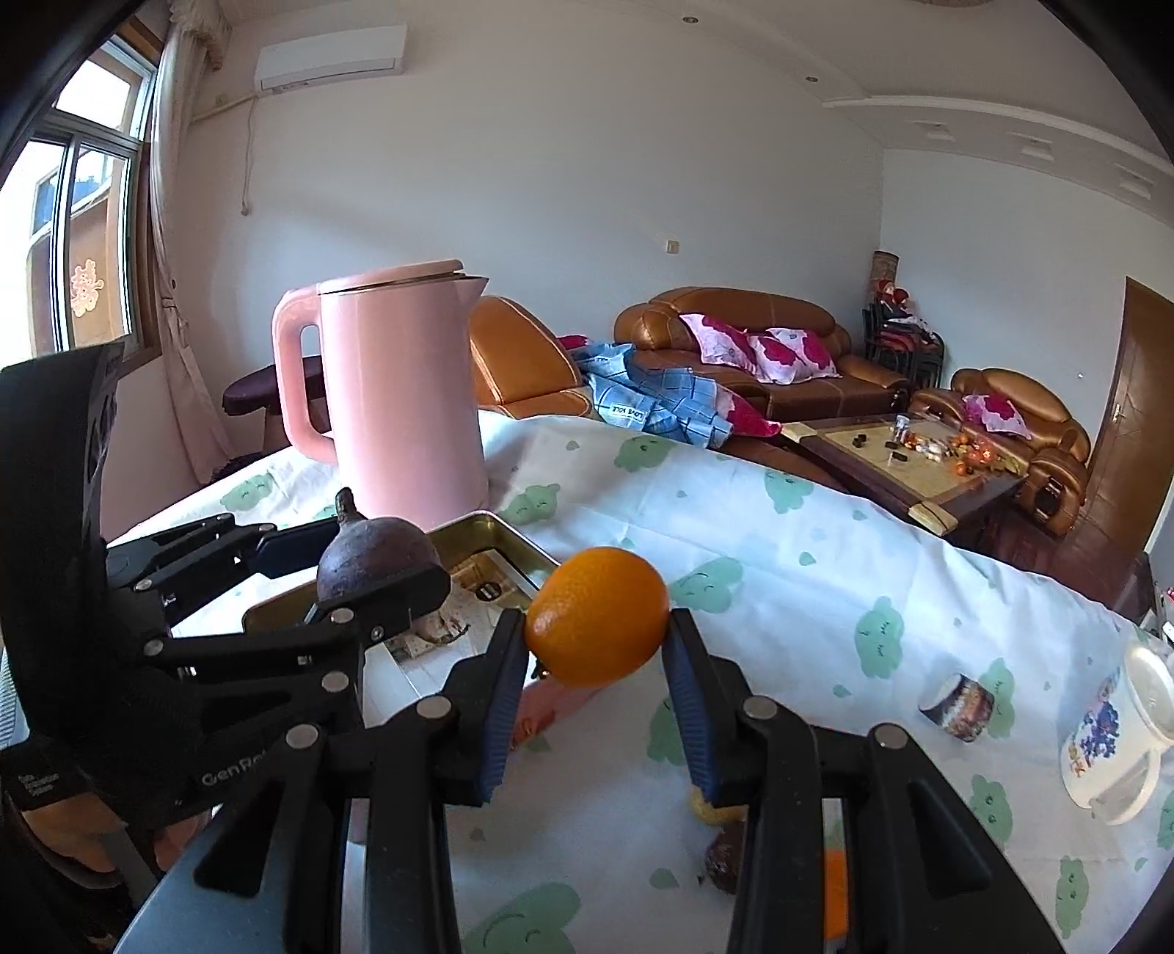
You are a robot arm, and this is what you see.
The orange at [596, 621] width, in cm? Looks like 3.7cm.
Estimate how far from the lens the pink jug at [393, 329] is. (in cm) It's roughly 28.4cm from the lens.
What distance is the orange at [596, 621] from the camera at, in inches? I'd say 4.1in.
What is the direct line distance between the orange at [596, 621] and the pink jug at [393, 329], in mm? Roughly 276mm in a straight line.
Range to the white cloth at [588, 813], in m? Somewhere near 0.185m.
